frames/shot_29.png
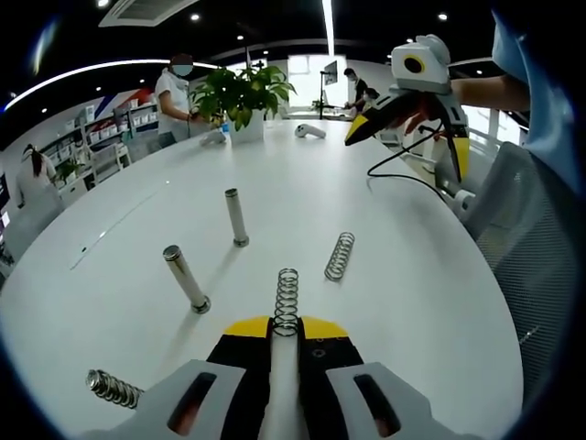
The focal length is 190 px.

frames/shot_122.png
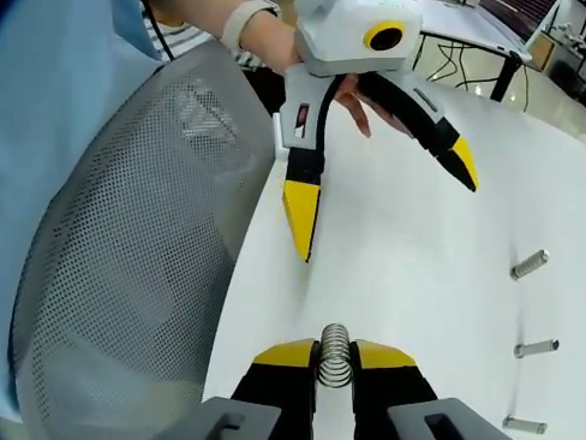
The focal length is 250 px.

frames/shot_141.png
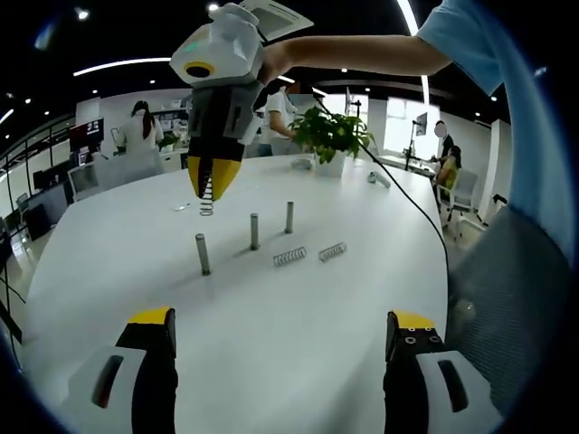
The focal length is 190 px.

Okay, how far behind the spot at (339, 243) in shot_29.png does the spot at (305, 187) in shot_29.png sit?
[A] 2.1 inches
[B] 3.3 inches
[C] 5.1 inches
C
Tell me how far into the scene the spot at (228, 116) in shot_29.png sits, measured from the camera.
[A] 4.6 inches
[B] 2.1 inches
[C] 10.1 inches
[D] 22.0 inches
D
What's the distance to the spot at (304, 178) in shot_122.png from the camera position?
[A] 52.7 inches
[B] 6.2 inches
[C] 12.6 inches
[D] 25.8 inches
B
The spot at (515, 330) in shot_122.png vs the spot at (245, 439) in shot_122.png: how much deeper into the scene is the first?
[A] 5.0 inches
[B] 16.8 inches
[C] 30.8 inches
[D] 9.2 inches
A
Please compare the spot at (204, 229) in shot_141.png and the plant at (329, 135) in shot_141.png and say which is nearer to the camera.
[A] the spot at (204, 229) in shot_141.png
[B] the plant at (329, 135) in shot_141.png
A
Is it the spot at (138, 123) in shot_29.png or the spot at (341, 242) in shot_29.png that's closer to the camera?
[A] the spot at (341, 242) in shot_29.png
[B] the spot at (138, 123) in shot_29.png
A
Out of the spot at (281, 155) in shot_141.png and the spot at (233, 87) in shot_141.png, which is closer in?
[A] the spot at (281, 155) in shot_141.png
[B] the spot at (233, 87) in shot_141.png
B
